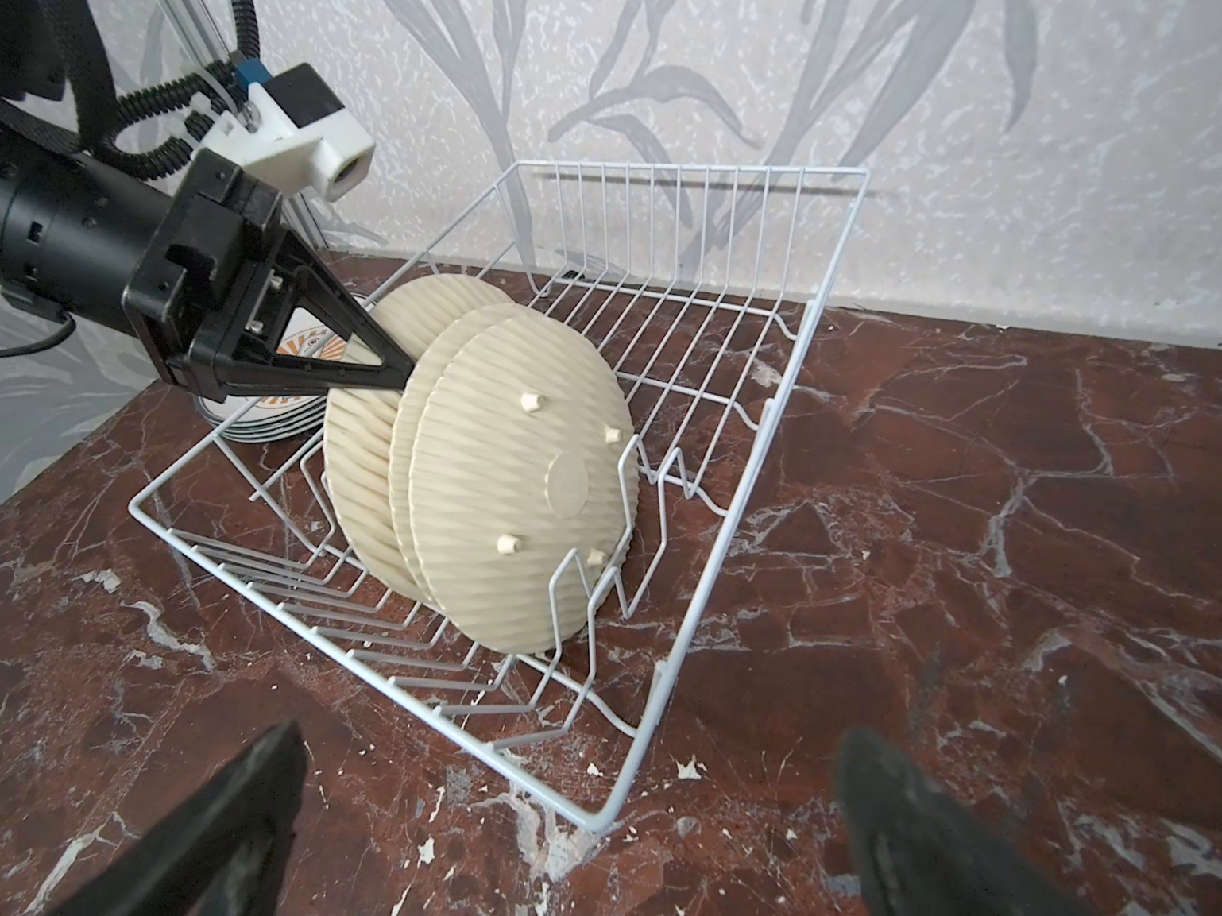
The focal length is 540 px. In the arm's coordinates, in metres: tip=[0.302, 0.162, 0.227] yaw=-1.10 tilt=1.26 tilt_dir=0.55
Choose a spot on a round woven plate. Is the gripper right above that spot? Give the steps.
Round woven plate: pixel (477, 322)
Going straight down, the gripper lands at: (663, 915)
Offset right in the image ≈ -0.062 m
Offset up in the image ≈ 0.219 m
Image right, in the arm's axes = (cos(yaw), sin(yaw)) = (cos(-1.10), sin(-1.10)) = (0.454, -0.891)
Image up, in the arm's axes = (-sin(yaw), cos(yaw)) = (0.891, 0.454)
Move = offset right × image right + offset up × image up = -0.062 × (0.454, -0.891) + 0.219 × (0.891, 0.454) = (0.167, 0.155) m
Target = tip + move = (0.302, 0.162) + (0.167, 0.155) = (0.469, 0.317) m
Distance to move = √(0.167² + 0.155²) = 0.228 m
Lined up (within 0.02 m)? 0.228 ≥ 0.02, so no
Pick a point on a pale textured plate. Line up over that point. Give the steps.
Pale textured plate: pixel (514, 470)
Going straight down, the gripper lands at: (663, 915)
Offset right in the image ≈ -0.049 m
Offset up in the image ≈ 0.155 m
Image right, in the arm's axes = (cos(yaw), sin(yaw)) = (cos(-1.10), sin(-1.10)) = (0.454, -0.891)
Image up, in the arm's axes = (-sin(yaw), cos(yaw)) = (0.891, 0.454)
Move = offset right × image right + offset up × image up = -0.049 × (0.454, -0.891) + 0.155 × (0.891, 0.454) = (0.116, 0.114) m
Target = tip + move = (0.302, 0.162) + (0.116, 0.114) = (0.418, 0.276) m
Distance to move = √(0.116² + 0.114²) = 0.163 m
Already lined up (within 0.02 m)? 0.163 ≥ 0.02, so no
